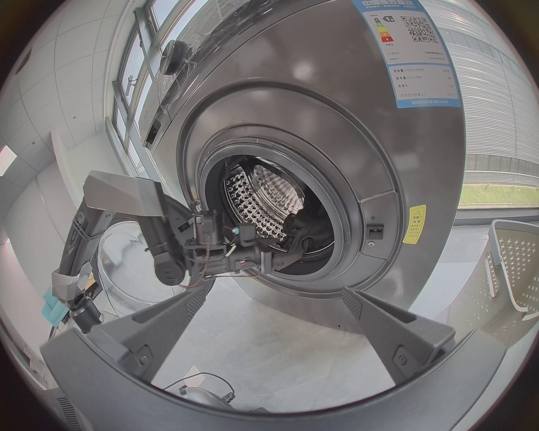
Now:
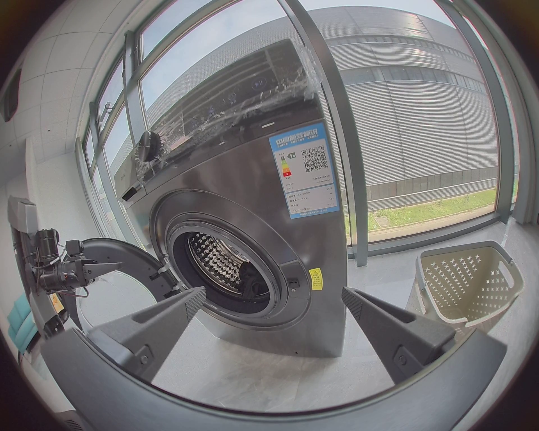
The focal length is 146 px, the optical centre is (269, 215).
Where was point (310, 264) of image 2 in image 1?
[412, 198]
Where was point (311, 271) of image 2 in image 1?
[412, 210]
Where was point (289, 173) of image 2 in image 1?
[390, 39]
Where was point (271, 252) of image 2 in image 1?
[353, 175]
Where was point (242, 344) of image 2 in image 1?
[278, 309]
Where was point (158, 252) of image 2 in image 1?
[189, 199]
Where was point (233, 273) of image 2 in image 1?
[275, 229]
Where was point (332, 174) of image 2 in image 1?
moved
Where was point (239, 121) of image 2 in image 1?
out of view
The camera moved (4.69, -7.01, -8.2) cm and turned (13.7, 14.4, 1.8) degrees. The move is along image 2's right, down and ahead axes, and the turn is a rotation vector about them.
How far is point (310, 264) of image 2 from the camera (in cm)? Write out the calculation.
Match in image 1: (412, 198)
Lens distortion: too large to triangulate
Depth by eye: about 22.4 cm
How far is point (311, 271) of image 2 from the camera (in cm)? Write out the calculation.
Match in image 1: (412, 210)
Lens distortion: too large to triangulate
Depth by eye: about 23.0 cm
